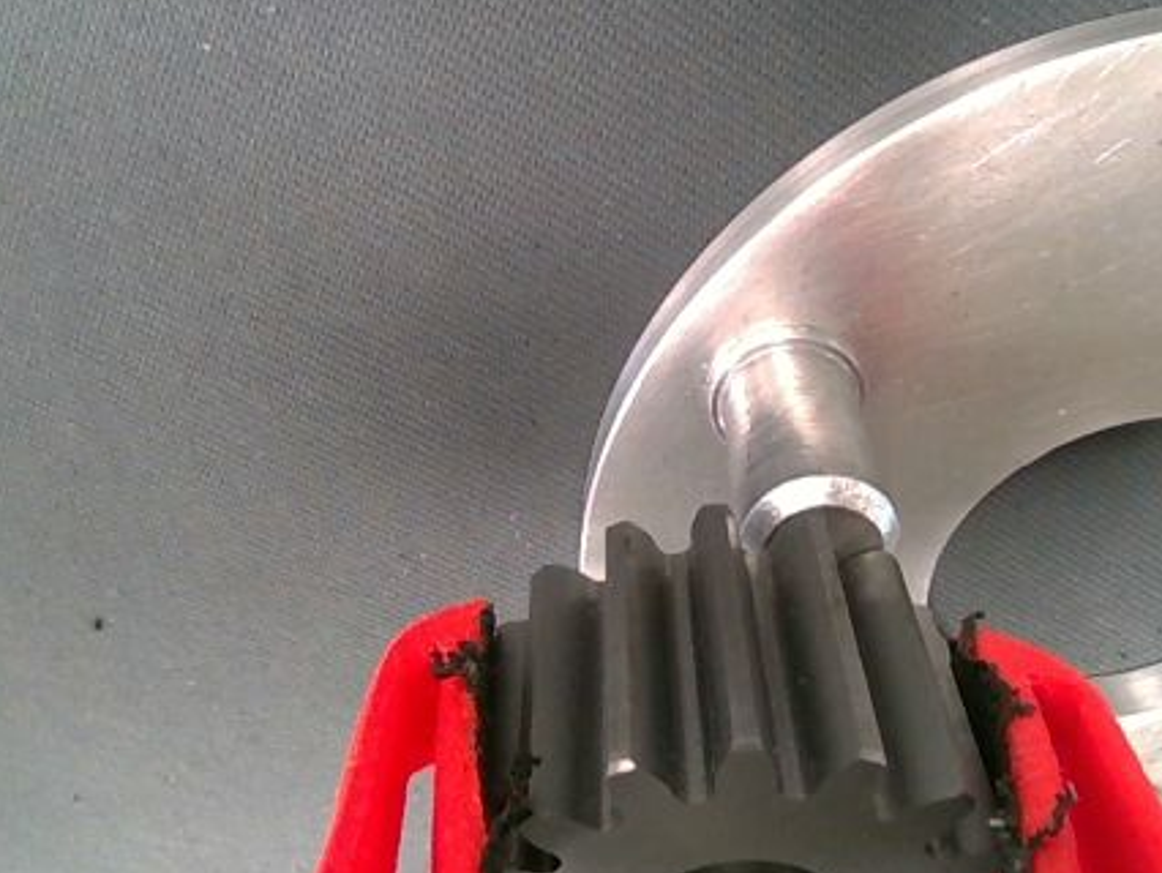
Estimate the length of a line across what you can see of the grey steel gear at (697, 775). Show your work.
True span ≈ 3.3 cm
Endpoints: (524, 794), (975, 746)
Span in pixels = √((975 − 524)² + (794 − 746)²) = 454 px
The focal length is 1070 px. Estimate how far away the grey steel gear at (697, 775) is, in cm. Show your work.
Distance = focal length × true span ÷ span in pixels = 1070 × 3.3 ÷ 454 = 7.8 cm
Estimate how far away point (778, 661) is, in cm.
8.0
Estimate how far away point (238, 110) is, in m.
0.108
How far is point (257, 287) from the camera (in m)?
0.118
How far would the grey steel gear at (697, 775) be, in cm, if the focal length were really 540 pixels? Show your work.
Distance = focal length × true span ÷ span in pixels = 540 × 3.3 ÷ 454 = 3.9 cm
